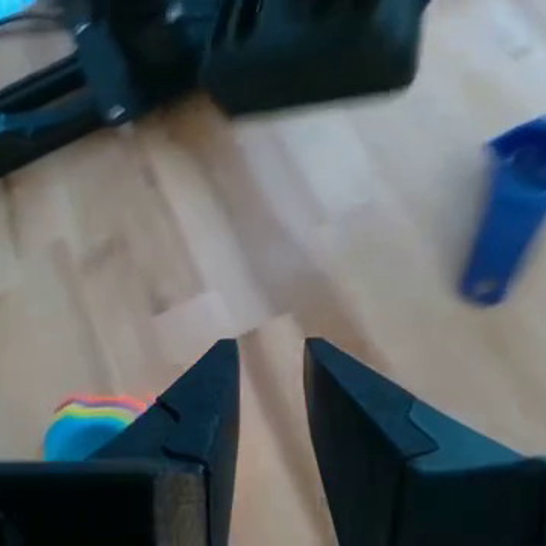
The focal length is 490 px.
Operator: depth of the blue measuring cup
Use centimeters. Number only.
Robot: 31.5
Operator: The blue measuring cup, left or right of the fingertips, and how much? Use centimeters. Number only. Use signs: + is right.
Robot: 17.3
